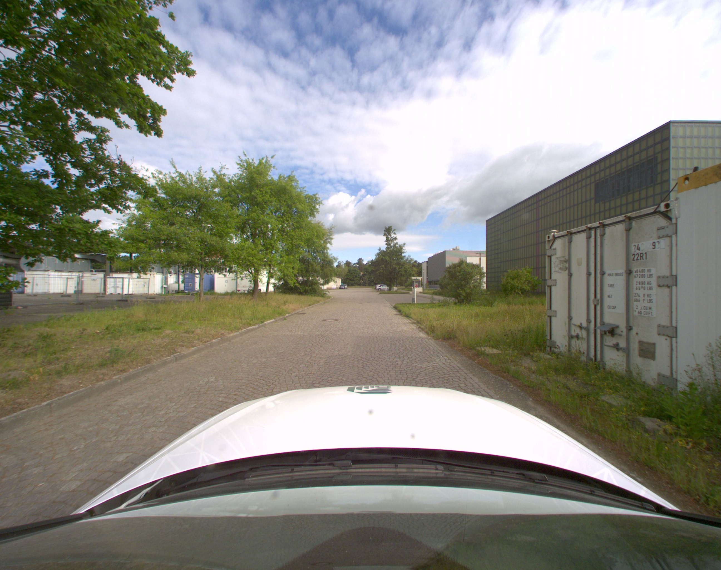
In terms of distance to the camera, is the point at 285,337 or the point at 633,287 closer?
the point at 633,287

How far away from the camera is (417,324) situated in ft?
35.3

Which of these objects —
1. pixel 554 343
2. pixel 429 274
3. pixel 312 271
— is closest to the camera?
pixel 554 343

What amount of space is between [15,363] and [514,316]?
13523mm

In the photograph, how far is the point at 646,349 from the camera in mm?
3719

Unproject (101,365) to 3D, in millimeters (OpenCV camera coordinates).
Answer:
(-4491, 1380, 4585)

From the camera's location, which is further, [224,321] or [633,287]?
[224,321]

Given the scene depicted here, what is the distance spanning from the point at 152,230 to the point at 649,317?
17.1 metres

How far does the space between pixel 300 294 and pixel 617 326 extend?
26.3 m

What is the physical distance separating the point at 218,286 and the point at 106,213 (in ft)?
104

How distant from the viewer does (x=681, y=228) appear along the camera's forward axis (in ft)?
10.8

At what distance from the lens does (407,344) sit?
6.94 meters

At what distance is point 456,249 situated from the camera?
67.2 meters

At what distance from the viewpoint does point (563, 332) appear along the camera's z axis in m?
5.31

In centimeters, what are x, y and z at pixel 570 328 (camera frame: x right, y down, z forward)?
(391, 84, 513)

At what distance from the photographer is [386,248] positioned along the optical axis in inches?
2177

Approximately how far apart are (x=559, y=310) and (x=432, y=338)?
3281mm

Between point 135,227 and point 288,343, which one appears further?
point 135,227

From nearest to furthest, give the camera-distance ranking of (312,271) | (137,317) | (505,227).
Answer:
(137,317) → (312,271) → (505,227)

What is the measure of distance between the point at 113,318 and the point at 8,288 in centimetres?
659

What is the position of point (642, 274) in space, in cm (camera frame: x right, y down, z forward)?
(389, -12, 379)

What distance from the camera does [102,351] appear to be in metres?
5.40

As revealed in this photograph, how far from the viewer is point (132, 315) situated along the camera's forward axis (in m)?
9.83
